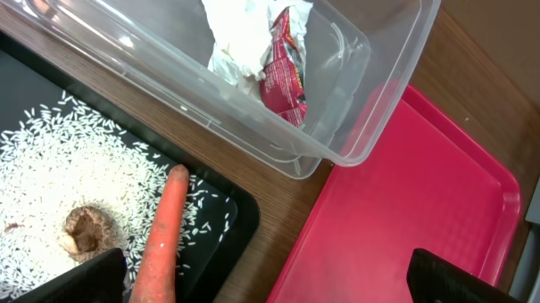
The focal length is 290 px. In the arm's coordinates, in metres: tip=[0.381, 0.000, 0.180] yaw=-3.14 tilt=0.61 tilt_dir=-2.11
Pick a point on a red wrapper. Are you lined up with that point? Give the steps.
Red wrapper: at (282, 92)
Spot straight below the gripper: (200, 207)
Offset right in the picture ~ 0.061 m
Offset up in the picture ~ 0.102 m
Picture right, in the arm's axes = (cos(yaw), sin(yaw)) = (cos(-3.14), sin(-3.14)) = (-1.000, -0.002)
Picture up, in the arm's axes = (-sin(yaw), cos(yaw)) = (0.002, -1.000)
Move = offset right * picture right + offset up * picture up = 0.061 * (-1.000, -0.002) + 0.102 * (0.002, -1.000) = (-0.061, -0.102) m
New position = tip + move = (0.381, 0.000) + (-0.061, -0.102) = (0.320, -0.102) m
Length of the move = sqrt((-0.061)**2 + (-0.102)**2) = 0.119 m
Lined up (within 0.02 m)? 0.119 >= 0.02, so no
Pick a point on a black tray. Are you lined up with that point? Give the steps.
Black tray: at (29, 85)
Spot straight below the gripper: (200, 207)
Offset right in the picture ~ -0.137 m
Offset up in the picture ~ 0.100 m
Picture right, in the arm's axes = (cos(yaw), sin(yaw)) = (cos(-3.14), sin(-3.14)) = (-1.000, -0.002)
Picture up, in the arm's axes = (-sin(yaw), cos(yaw)) = (0.002, -1.000)
Move = offset right * picture right + offset up * picture up = -0.137 * (-1.000, -0.002) + 0.100 * (0.002, -1.000) = (0.137, -0.100) m
New position = tip + move = (0.381, 0.000) + (0.137, -0.100) = (0.518, -0.100) m
Length of the move = sqrt(0.137**2 + (-0.100)**2) = 0.170 m
Lined up (within 0.02 m)? 0.170 >= 0.02, so no
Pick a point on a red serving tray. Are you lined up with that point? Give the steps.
Red serving tray: at (428, 197)
Spot straight below the gripper: (200, 207)
Offset right in the picture ~ 0.287 m
Offset up in the picture ~ 0.006 m
Picture right, in the arm's axes = (cos(yaw), sin(yaw)) = (cos(-3.14), sin(-3.14)) = (-1.000, -0.002)
Picture up, in the arm's axes = (-sin(yaw), cos(yaw)) = (0.002, -1.000)
Move = offset right * picture right + offset up * picture up = 0.287 * (-1.000, -0.002) + 0.006 * (0.002, -1.000) = (-0.287, -0.007) m
New position = tip + move = (0.381, 0.000) + (-0.287, -0.007) = (0.094, -0.007) m
Length of the move = sqrt((-0.287)**2 + (-0.007)**2) = 0.287 m
Lined up (within 0.02 m)? 0.287 >= 0.02, so no
